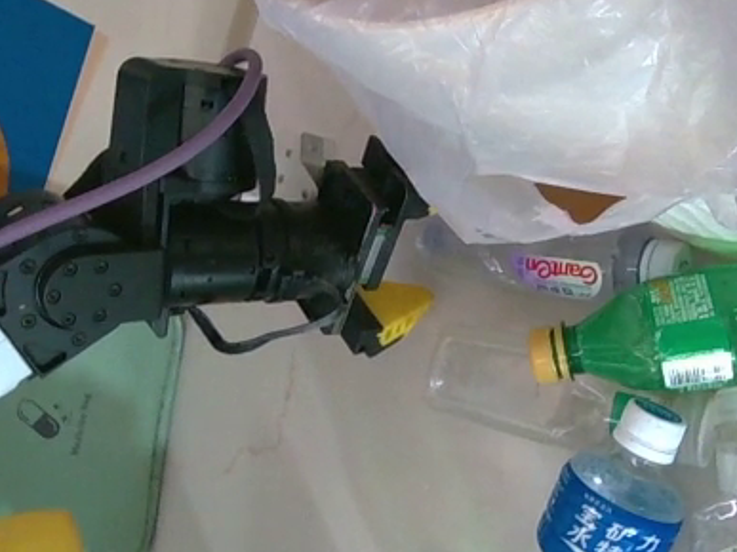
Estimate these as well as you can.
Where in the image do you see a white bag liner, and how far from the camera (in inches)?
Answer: (694, 37), 6.2 in
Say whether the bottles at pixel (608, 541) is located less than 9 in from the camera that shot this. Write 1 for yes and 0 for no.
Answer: 0
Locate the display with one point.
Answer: Can't see any display.
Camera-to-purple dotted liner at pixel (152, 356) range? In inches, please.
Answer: Not in the image.
